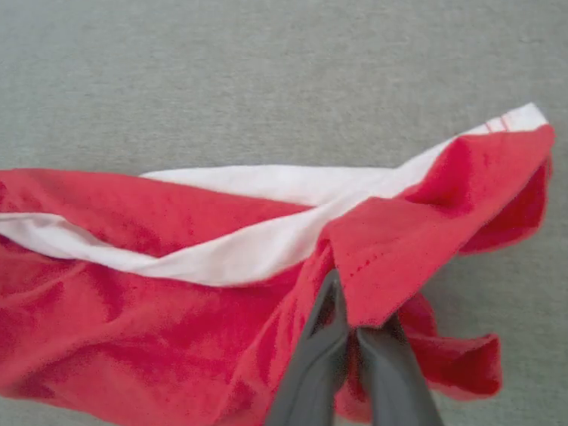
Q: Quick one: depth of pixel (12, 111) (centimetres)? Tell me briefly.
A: 30.3 cm, roughly.
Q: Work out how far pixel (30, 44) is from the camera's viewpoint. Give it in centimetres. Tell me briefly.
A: 33.1 cm.
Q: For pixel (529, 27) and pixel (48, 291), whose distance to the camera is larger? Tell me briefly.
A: Looks like pixel (48, 291).
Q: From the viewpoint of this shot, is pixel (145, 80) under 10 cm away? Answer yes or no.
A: no
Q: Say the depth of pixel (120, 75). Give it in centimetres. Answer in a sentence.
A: I'd say 26.2 cm.
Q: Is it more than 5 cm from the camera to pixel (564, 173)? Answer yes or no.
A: yes
